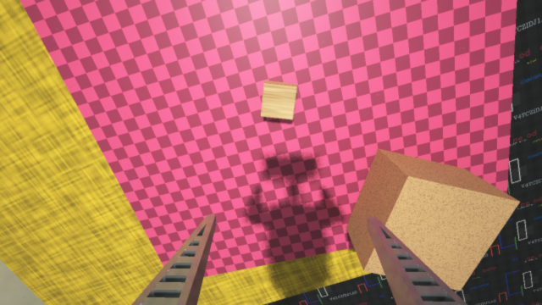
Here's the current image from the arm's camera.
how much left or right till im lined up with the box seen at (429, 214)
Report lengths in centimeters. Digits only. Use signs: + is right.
15

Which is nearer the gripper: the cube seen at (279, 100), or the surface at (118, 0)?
cube seen at (279, 100)

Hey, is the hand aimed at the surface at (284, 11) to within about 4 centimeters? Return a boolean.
false

